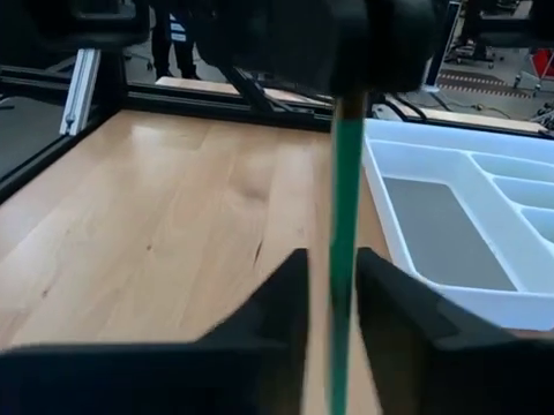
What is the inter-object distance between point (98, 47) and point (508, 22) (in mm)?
147

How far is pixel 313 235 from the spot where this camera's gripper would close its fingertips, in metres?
0.241

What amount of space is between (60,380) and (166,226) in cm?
31.9

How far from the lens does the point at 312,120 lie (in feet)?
1.854

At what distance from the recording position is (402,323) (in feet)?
0.231

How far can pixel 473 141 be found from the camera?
0.454 metres

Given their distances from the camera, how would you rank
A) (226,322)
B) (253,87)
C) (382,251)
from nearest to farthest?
(226,322)
(382,251)
(253,87)

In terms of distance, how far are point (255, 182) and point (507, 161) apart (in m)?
0.299

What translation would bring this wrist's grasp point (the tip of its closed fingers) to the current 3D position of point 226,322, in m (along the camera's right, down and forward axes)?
(-0.025, 0.002, -0.043)

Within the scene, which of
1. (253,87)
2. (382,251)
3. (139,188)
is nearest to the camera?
(382,251)

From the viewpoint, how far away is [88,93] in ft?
1.652

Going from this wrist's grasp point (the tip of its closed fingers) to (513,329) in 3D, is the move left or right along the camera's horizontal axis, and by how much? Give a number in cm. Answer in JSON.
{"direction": "right", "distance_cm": 15.5}

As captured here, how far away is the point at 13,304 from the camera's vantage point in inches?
10.19

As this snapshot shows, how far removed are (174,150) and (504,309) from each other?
15.41 inches

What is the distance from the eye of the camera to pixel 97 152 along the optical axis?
0.454 meters

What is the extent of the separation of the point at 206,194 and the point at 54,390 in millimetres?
365

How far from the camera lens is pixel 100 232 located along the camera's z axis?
331 mm

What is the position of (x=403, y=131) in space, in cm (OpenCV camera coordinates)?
(15.7, -9.4, 45.7)

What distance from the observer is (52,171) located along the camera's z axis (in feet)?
1.348

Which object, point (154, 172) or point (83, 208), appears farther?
point (154, 172)

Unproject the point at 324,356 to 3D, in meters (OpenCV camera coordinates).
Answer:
(0.031, 0.096, 0.240)

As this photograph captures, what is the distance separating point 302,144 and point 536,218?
0.297m

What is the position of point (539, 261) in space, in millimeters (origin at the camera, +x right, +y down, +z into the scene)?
(209, 43, 287)

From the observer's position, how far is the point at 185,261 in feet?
1.009

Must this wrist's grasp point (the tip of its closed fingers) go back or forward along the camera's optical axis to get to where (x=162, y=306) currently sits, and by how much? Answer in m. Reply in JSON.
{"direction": "forward", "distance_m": 0.158}

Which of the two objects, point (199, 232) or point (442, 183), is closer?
point (199, 232)

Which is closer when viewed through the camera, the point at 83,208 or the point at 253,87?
the point at 83,208
